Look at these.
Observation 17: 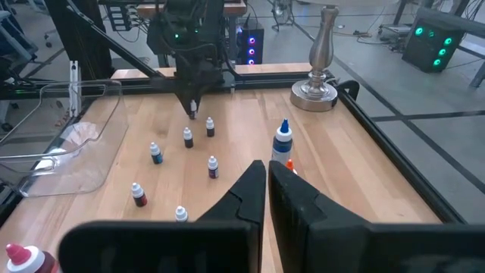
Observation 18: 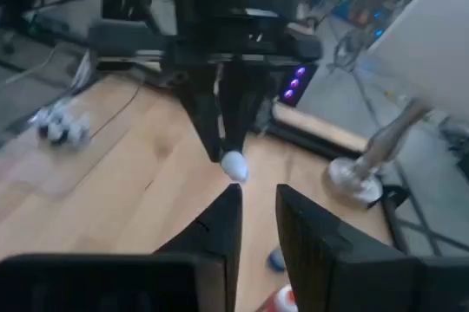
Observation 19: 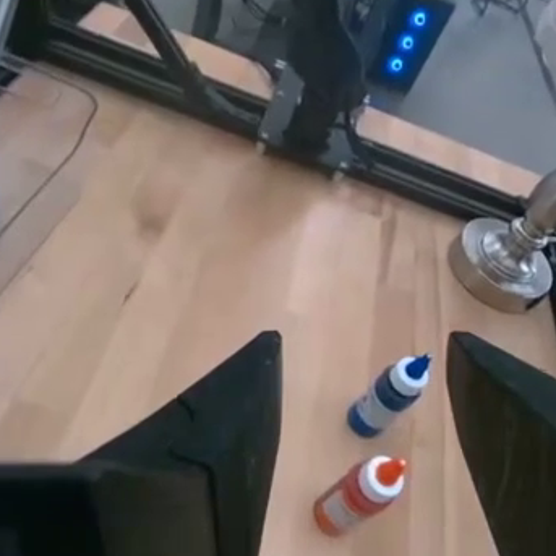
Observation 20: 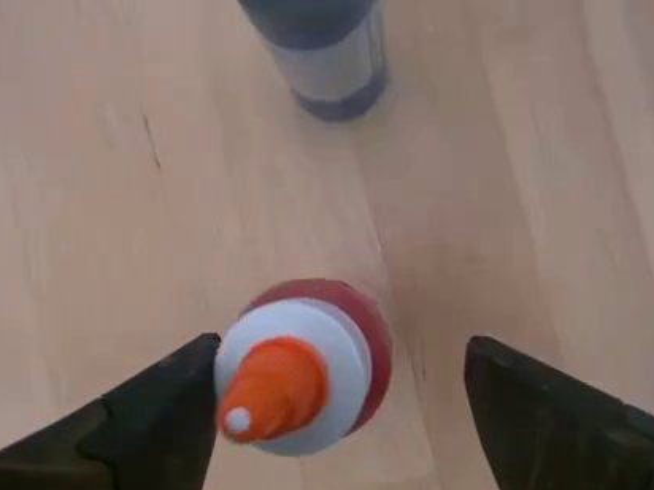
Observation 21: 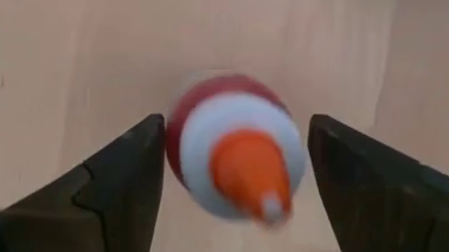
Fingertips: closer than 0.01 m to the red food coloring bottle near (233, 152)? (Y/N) N.
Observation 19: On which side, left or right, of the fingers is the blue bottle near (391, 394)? Right.
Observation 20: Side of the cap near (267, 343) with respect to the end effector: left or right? Left.
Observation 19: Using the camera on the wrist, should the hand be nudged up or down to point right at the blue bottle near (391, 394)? Down.
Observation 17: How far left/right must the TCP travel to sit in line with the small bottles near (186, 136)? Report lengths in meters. Left: 0.131 m.
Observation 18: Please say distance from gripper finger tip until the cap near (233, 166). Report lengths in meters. 0.096 m.
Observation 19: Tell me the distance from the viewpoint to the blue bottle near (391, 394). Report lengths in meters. 0.420 m.
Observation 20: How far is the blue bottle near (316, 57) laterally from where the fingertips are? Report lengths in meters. Left: 0.006 m.
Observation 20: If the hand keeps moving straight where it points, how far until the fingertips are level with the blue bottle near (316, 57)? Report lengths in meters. 0.049 m.
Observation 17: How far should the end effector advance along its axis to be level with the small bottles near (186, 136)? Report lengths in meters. 0.400 m.
